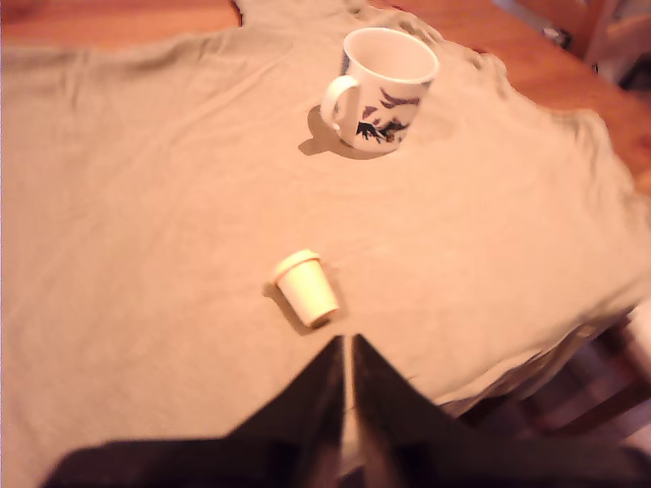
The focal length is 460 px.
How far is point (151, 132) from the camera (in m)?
0.38
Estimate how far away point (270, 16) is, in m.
0.54
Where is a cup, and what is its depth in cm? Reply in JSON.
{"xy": [380, 86], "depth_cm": 36.8}
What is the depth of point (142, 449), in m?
0.06
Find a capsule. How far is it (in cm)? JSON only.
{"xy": [306, 288], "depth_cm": 28.5}
